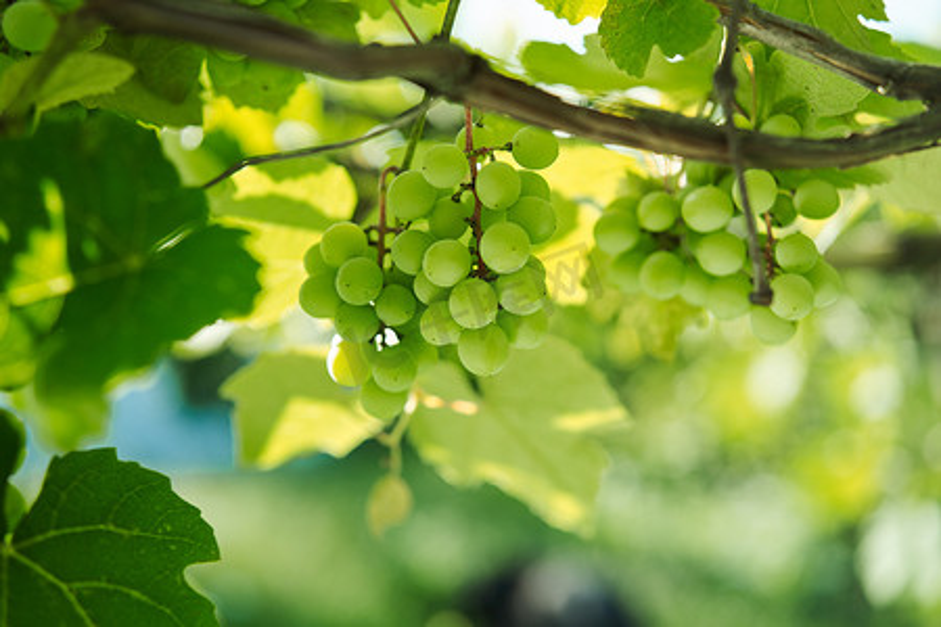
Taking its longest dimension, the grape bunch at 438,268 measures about 95 mm.
